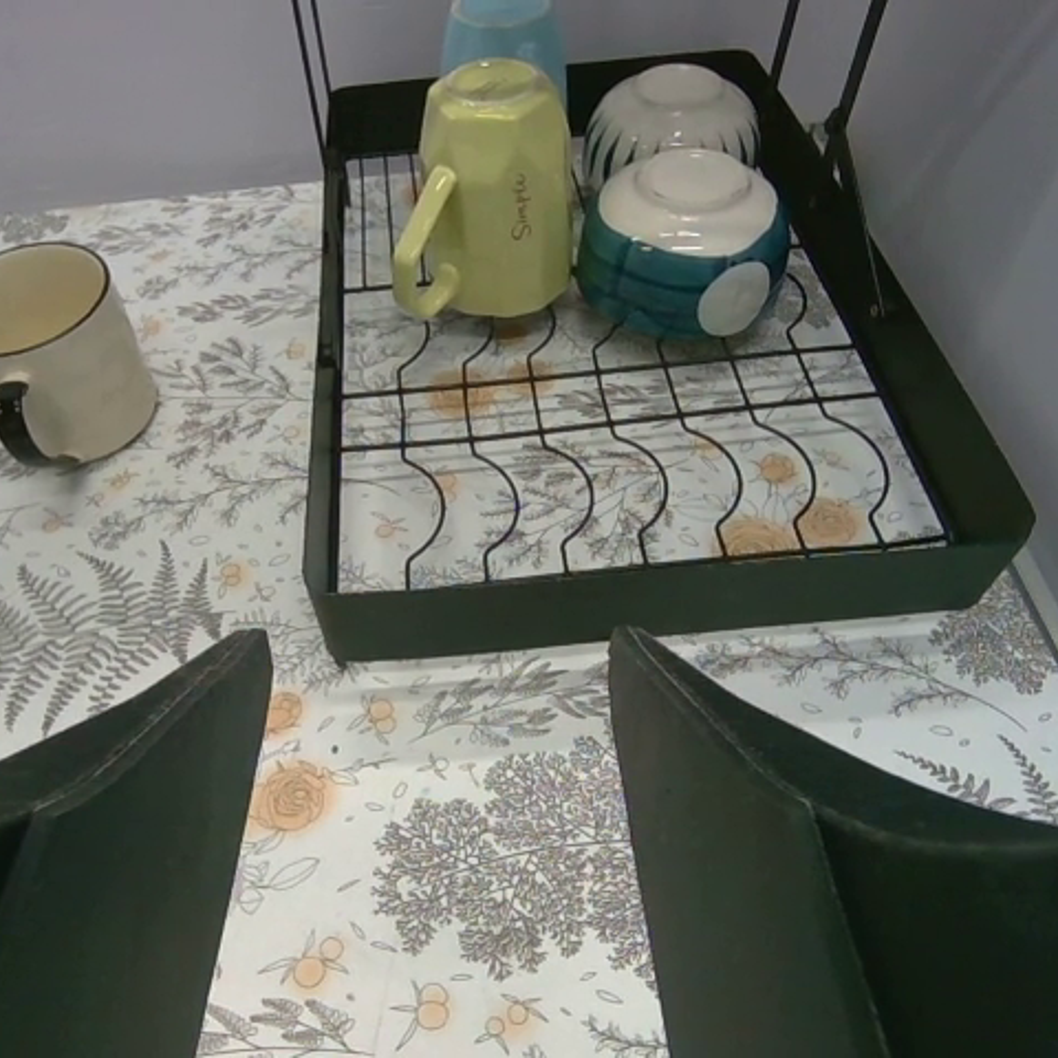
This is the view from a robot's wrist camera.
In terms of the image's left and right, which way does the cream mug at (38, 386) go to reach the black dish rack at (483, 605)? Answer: right
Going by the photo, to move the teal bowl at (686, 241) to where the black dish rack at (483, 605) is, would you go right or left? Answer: left
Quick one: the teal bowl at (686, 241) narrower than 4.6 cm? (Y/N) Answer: N
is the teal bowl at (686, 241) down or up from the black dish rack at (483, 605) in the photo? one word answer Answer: up
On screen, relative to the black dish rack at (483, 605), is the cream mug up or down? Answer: up
